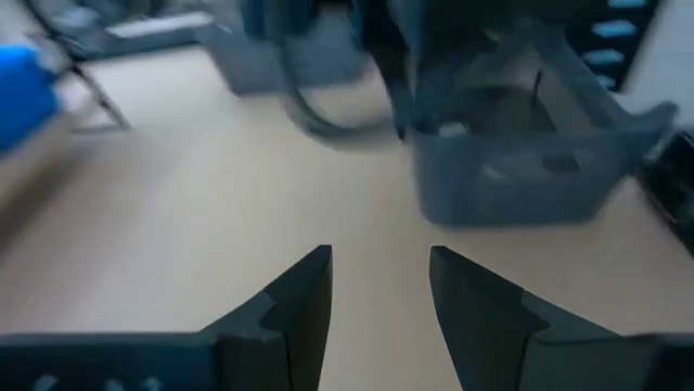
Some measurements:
How far must the arm move sideways so the gripper is aligned with the grey basket located at (483, 174)? Answer: 3.0 inches right
How far forward is the grey basket located at (483, 174), measured from the fingertips along where the gripper points? Answer: 4.8 inches
